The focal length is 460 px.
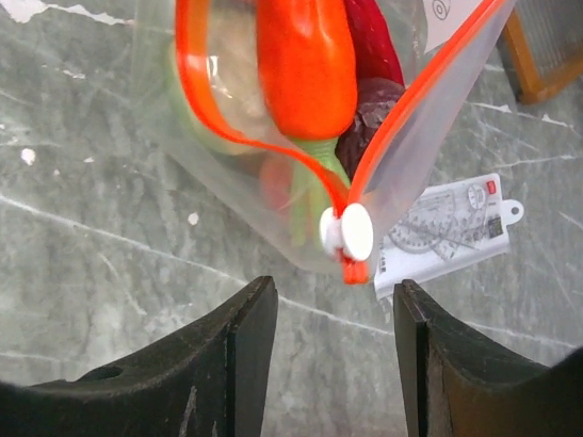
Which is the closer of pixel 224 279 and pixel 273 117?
pixel 273 117

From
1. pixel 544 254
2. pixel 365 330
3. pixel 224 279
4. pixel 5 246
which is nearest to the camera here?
pixel 5 246

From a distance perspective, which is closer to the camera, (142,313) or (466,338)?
(466,338)

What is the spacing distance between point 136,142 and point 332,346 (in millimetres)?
202

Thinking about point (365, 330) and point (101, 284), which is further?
point (365, 330)

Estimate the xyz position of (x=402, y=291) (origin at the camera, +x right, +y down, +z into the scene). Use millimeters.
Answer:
(31, 21, 128)

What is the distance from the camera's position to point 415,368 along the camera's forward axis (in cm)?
10.2

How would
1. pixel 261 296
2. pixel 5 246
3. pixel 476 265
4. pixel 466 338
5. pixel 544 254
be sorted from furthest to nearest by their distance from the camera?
pixel 544 254 > pixel 476 265 > pixel 5 246 > pixel 261 296 > pixel 466 338

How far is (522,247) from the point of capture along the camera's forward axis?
46.8cm

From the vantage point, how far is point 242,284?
12.80 inches

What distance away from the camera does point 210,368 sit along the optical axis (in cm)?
8.6

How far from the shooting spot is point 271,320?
0.146m

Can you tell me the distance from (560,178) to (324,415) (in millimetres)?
377

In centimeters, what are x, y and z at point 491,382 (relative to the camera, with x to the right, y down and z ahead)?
(2.7, 2.2, 5.9)

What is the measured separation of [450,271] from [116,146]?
29.6 cm

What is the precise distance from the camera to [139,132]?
0.296m

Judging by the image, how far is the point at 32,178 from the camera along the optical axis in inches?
10.67

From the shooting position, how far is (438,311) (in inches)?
4.04

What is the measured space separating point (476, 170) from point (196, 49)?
0.336 meters

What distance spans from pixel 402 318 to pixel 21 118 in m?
0.240

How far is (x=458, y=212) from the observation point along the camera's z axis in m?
0.419

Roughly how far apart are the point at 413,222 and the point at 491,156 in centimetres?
12.9

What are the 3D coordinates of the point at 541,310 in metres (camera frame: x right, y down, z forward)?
(0.281, 0.104, 0.485)
